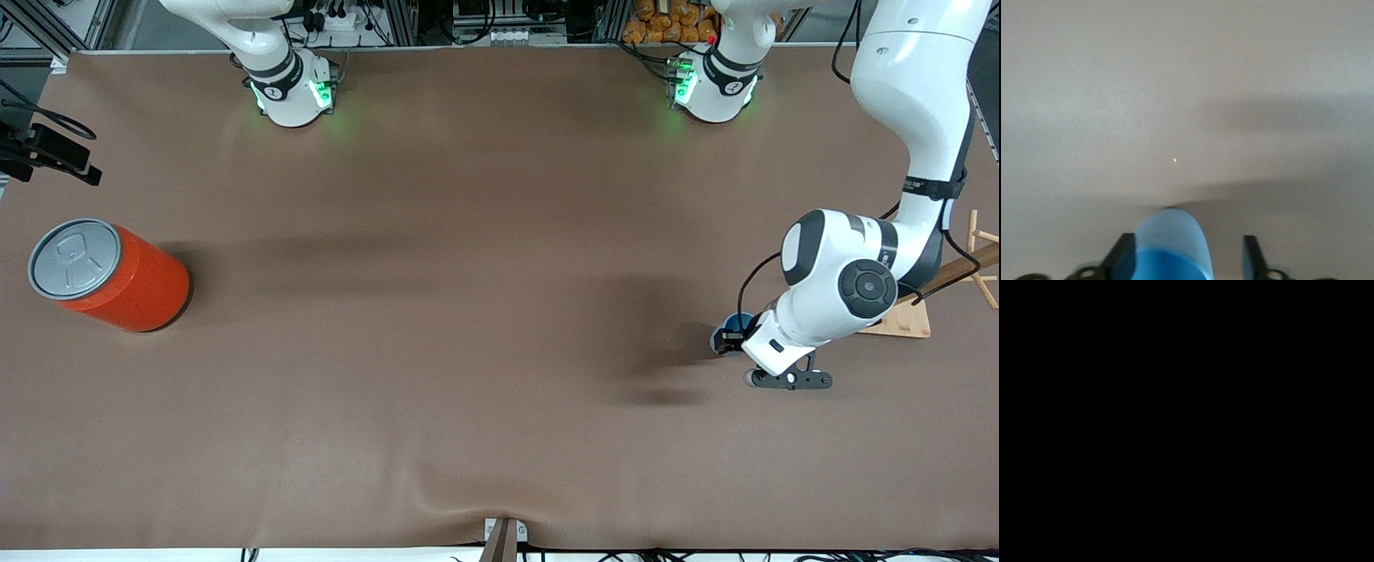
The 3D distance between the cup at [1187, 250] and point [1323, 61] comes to 21 centimetres.
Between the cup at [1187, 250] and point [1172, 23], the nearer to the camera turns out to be the cup at [1187, 250].
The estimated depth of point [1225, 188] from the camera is 27 centimetres.
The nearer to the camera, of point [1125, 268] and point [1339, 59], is point [1125, 268].
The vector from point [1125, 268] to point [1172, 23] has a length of 21 centimetres.
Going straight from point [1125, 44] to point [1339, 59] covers 20 centimetres.
